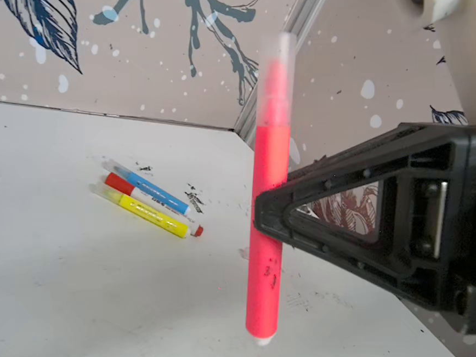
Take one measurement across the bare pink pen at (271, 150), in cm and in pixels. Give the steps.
True size ≈ 13.0 cm
Endpoints: (261, 344), (277, 36)
Apparent size = √((277 − 261)² + (344 − 36)²) = 308 px
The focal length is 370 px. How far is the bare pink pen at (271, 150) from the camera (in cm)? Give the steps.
Distance from the camera = focal length × true size / apparent size = 370 × 13.0 / 308 = 15.6 cm
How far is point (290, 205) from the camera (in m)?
0.16
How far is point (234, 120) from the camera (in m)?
0.93
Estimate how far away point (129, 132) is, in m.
0.64
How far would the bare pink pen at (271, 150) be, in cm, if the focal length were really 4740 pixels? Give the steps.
Distance from the camera = focal length × true size / apparent size = 4740 × 13.0 / 308 = 200.1 cm
